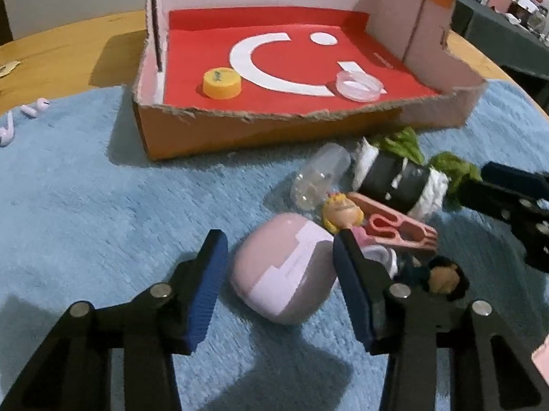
Prompt: In standard pixel coordinates, does the black-and-white roll have a smaller x-coordinate than the yellow cap seen at (222, 82)? Return JSON.
Response: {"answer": "no"}

Prompt: Is the black-and-white roll farther from the right or left edge of the photo? Return JSON.
Response: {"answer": "left"}

Prompt: Horizontally in the camera view, the space between the pink clothespin and the yellow cap seen at (222, 82) lies on which side of the pink clothespin, left or right? Return JSON.
Response: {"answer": "left"}

Prompt: Would you need to add to the pink clothespin's x-coordinate to reach the centre's x? Return JSON.
Response: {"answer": "no"}

